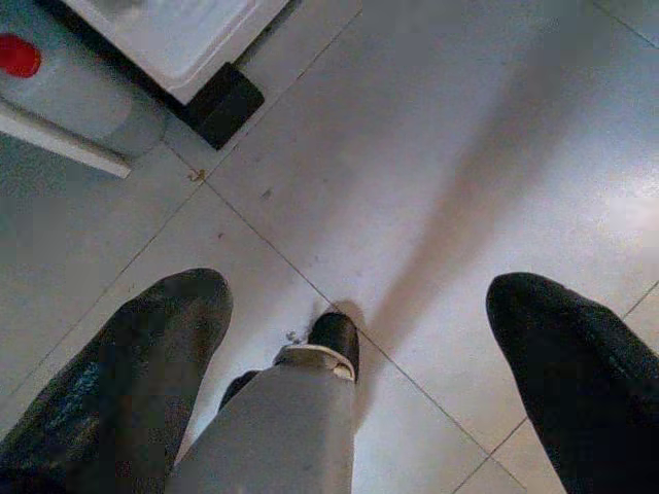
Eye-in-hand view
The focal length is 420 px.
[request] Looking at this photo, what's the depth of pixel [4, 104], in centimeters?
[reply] 47.7 centimeters
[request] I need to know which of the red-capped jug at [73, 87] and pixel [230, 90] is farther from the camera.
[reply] pixel [230, 90]
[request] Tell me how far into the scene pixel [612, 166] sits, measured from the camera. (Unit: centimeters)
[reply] 58.9 centimeters
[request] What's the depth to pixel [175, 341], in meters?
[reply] 0.074 meters
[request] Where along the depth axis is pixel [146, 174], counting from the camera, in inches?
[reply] 26.9 inches
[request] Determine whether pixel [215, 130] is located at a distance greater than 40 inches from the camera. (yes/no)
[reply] no
